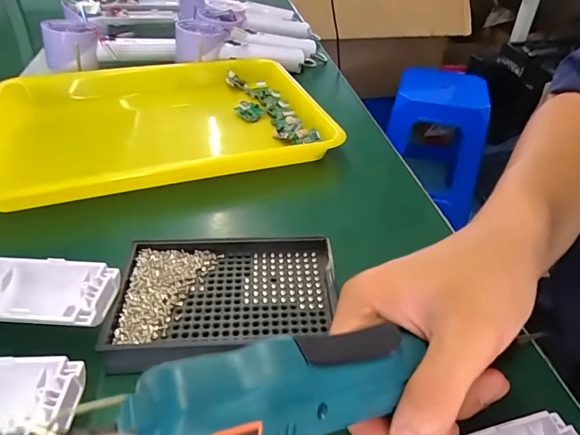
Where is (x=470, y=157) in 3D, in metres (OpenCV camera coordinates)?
(0.540, -0.178, 1.251)

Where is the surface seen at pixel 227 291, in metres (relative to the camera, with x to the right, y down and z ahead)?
(-0.041, 0.048, 0.279)

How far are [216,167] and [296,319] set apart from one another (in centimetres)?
17.6

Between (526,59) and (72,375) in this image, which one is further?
(526,59)

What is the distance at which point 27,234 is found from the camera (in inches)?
14.16

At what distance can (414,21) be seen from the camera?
142.7 cm

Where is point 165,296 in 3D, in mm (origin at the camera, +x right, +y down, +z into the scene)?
(-78, 50, 270)

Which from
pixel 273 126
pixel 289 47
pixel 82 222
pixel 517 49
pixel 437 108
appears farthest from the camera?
pixel 517 49

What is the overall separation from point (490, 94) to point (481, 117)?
0.123 m

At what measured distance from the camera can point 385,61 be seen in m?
1.542

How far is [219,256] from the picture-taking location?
0.990ft

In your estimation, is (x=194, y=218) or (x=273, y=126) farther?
(x=273, y=126)

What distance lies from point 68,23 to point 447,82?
1.133 meters

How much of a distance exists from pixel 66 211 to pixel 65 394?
20.3 cm

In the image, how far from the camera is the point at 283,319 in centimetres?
26.3

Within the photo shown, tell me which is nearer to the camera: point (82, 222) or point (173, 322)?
point (173, 322)

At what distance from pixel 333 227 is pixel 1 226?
305 mm

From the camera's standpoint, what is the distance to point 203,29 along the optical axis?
0.584 m

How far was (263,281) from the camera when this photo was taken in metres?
0.287

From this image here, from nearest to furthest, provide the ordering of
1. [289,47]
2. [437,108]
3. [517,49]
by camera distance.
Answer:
[289,47], [437,108], [517,49]

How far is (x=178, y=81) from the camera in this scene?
546 mm

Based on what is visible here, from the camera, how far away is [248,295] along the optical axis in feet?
0.907

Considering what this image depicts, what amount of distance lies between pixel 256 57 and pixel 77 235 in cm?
34.0
